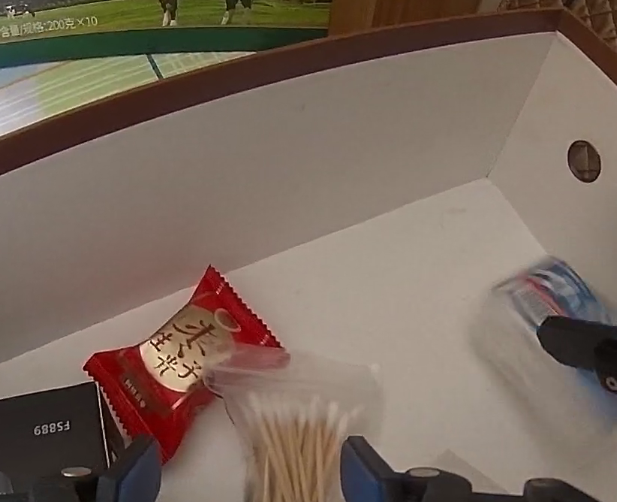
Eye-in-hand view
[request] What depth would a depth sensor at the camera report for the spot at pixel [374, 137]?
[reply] 0.226 m
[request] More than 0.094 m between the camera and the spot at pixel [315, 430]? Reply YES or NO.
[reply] YES
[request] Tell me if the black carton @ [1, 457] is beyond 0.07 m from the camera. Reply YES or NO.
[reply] YES
